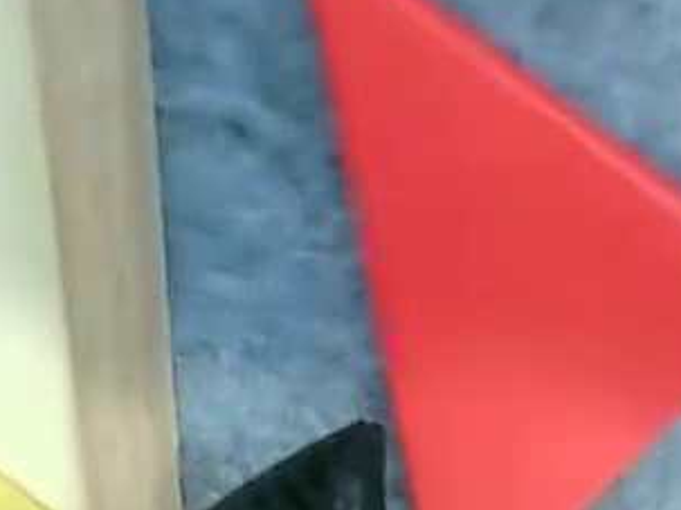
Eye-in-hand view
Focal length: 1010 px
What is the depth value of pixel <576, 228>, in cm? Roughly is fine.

11 cm

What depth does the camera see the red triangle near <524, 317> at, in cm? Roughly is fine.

12 cm

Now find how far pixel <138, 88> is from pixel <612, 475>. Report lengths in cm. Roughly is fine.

7 cm

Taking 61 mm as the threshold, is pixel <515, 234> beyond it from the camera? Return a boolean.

true

